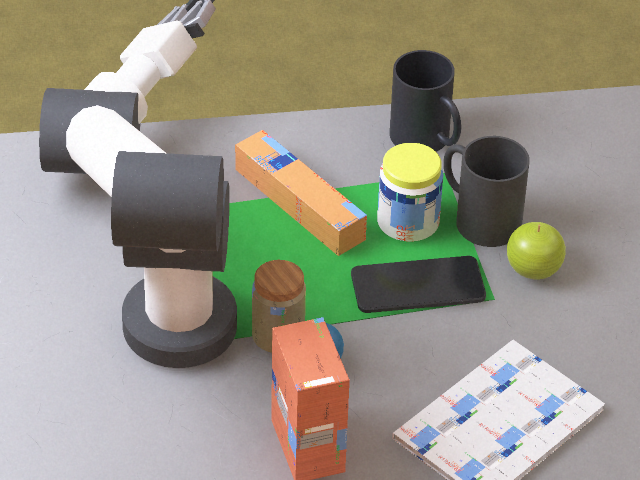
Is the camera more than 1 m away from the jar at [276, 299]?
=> Yes
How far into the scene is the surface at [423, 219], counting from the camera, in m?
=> 2.81 m
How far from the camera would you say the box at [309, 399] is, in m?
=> 2.47 m
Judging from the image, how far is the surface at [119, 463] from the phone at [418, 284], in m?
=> 0.44 m
